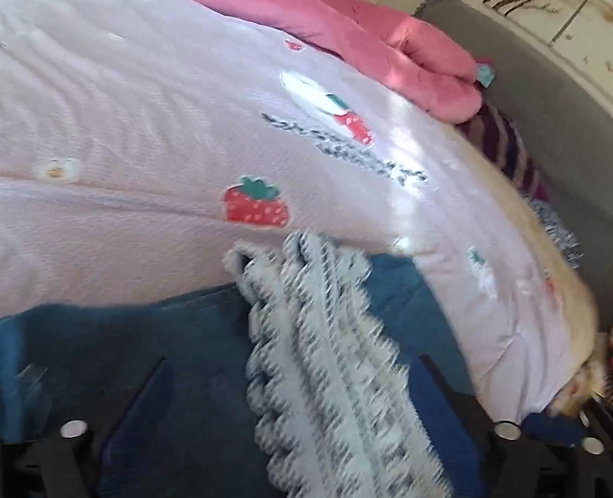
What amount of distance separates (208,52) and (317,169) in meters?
0.236

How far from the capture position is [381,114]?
557mm

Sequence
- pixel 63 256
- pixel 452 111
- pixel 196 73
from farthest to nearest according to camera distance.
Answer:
pixel 452 111 > pixel 196 73 > pixel 63 256

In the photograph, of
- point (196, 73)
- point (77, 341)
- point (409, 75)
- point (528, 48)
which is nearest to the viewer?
point (77, 341)

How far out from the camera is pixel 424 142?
59.2 cm

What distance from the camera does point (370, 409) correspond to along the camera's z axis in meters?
0.154

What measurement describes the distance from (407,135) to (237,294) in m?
0.494

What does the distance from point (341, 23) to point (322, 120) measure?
429 millimetres

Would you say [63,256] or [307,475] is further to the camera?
[63,256]

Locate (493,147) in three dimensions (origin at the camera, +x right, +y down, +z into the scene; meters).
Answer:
(0.667, -0.372, 1.038)

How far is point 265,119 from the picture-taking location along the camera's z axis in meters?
0.347

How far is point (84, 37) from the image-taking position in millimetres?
278

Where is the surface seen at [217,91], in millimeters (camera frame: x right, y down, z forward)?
(-95, -173, 332)

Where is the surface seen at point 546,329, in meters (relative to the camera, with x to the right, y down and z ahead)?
(0.378, 0.117, 0.419)

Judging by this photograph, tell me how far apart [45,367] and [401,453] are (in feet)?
0.529

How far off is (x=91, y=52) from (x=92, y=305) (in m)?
0.301

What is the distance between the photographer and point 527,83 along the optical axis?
1251 mm

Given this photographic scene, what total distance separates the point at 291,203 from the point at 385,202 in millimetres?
135

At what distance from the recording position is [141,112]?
0.826ft

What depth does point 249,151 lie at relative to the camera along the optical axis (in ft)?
0.971

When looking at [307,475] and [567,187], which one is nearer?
[307,475]

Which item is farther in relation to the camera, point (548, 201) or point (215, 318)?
point (548, 201)

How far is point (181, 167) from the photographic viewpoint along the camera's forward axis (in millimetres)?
241
